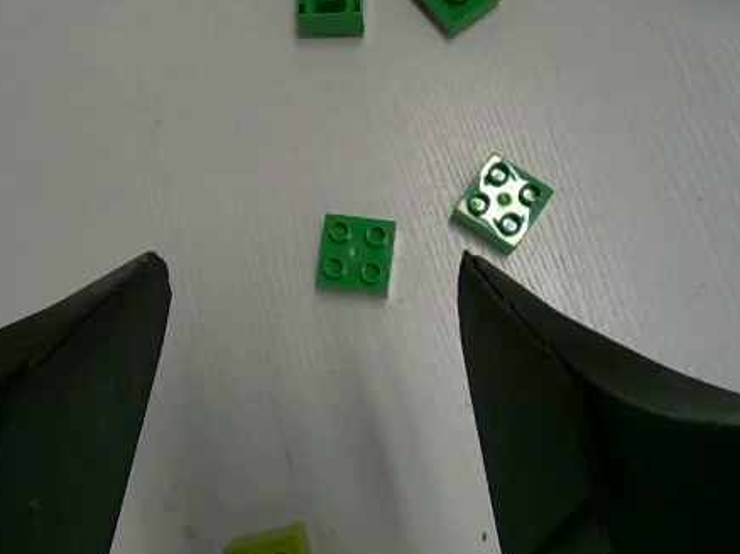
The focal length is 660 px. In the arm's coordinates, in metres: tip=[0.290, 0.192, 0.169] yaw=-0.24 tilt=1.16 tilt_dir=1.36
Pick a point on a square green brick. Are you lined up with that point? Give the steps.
Square green brick: pixel (357, 245)
Where the gripper would land, going straight down: (350, 327)
Gap right in the image ≈ 0.003 m
Gap up in the image ≈ 0.034 m
Image right, in the arm's axes = (cos(yaw), sin(yaw)) = (cos(-0.24), sin(-0.24)) = (0.971, -0.238)
Image up, in the arm's axes = (-sin(yaw), cos(yaw)) = (0.238, 0.971)
Move = gap right × image right + gap up × image up = 0.003 × (0.971, -0.238) + 0.034 × (0.238, 0.971) = (0.011, 0.032) m
Target = tip + move = (0.290, 0.192) + (0.011, 0.032) = (0.301, 0.224) m
Distance to move = √(0.011² + 0.032²) = 0.034 m
Lined up (within 0.02 m)? 0.034 ≥ 0.02, so no
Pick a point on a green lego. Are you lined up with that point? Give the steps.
Green lego: pixel (502, 203)
Where the gripper would land, going straight down: (350, 327)
Gap right in the image ≈ 0.066 m
Gap up in the image ≈ 0.050 m
Image right, in the arm's axes = (cos(yaw), sin(yaw)) = (cos(-0.24), sin(-0.24)) = (0.971, -0.238)
Image up, in the arm's axes = (-sin(yaw), cos(yaw)) = (0.238, 0.971)
Move = gap right × image right + gap up × image up = 0.066 × (0.971, -0.238) + 0.050 × (0.238, 0.971) = (0.076, 0.033) m
Target = tip + move = (0.290, 0.192) + (0.076, 0.033) = (0.366, 0.225) m
Distance to move = √(0.076² + 0.033²) = 0.083 m
Lined up (within 0.02 m)? 0.083 ≥ 0.02, so no
